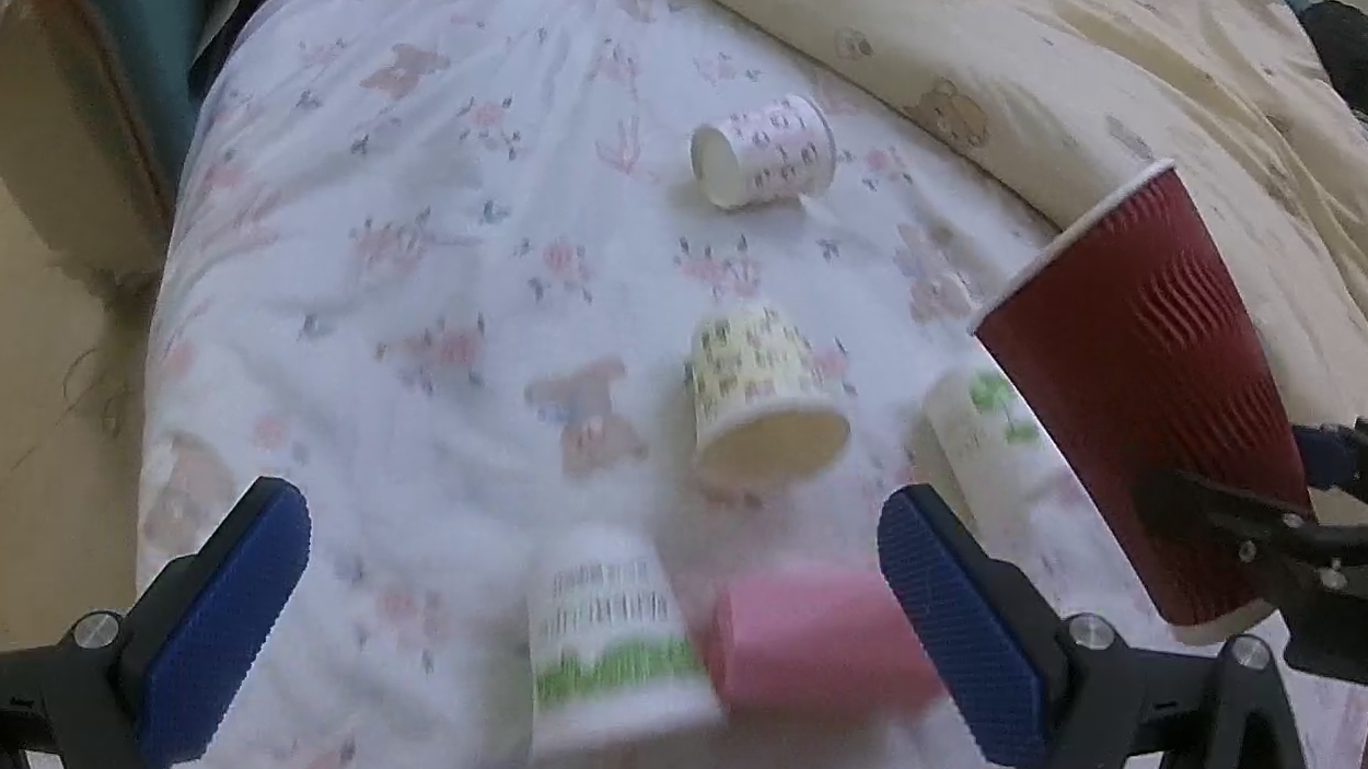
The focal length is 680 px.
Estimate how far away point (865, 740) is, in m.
0.231
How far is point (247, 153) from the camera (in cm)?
37.3
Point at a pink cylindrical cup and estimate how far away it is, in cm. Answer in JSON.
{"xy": [819, 643], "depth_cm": 21.3}
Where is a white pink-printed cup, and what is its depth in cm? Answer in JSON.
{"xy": [766, 151], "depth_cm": 37.4}
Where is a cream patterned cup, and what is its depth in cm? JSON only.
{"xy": [758, 397], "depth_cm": 26.0}
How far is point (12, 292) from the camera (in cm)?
84.6
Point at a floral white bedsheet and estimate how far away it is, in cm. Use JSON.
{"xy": [414, 249], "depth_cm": 35.8}
